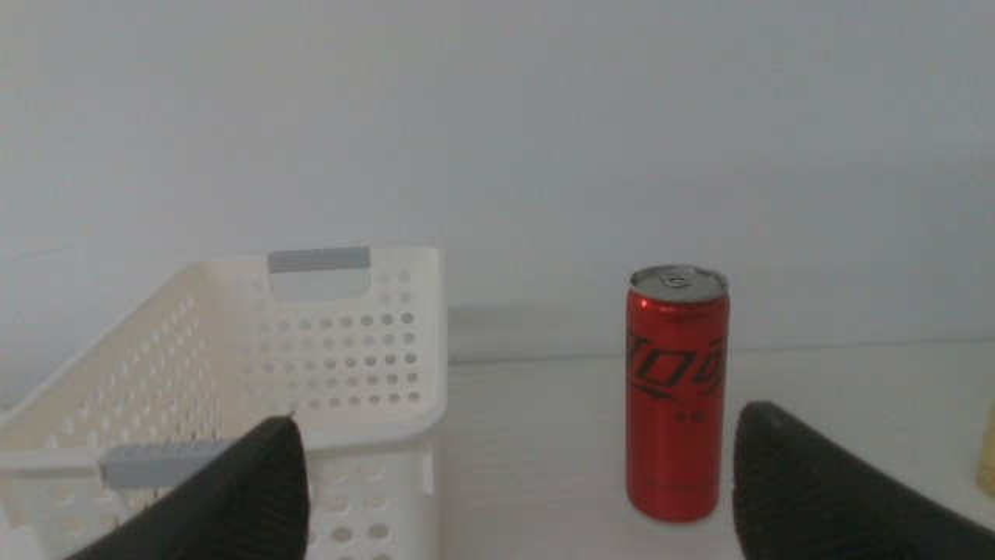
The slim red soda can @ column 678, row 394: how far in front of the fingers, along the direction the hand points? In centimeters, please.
Something like 24.6 centimeters.

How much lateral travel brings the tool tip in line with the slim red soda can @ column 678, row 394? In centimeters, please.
9.8 centimeters right or so.

